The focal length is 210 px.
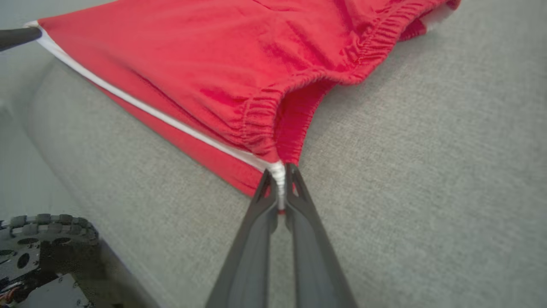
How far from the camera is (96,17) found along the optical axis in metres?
0.211

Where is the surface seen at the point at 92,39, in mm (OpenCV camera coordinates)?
(-172, -109, 192)

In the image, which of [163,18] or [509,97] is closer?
[509,97]

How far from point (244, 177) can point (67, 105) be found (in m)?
0.196

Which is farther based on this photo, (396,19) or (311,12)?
(311,12)

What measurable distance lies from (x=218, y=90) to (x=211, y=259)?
0.104 meters

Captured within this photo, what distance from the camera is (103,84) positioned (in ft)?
0.577

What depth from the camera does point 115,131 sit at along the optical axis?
161 mm

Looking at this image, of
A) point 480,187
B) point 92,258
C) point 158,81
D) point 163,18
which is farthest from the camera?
point 163,18

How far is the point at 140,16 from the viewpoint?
201mm

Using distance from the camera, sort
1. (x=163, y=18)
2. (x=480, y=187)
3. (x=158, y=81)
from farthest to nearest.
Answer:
(x=163, y=18) > (x=158, y=81) > (x=480, y=187)

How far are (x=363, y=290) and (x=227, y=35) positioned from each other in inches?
7.47

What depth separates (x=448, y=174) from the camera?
0.108 m

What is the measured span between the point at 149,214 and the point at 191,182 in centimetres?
3.3

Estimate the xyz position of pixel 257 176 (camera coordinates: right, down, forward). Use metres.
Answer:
(-0.009, 0.012, 0.119)

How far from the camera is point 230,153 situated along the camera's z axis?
128 millimetres

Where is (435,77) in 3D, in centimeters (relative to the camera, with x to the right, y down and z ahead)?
(10.7, -5.1, 13.6)

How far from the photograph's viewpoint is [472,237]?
95mm

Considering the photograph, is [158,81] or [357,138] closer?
[357,138]

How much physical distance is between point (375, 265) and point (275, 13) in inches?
7.25

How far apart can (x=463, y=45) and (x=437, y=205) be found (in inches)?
4.98

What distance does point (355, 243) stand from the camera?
103 mm

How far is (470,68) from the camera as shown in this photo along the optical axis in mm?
137
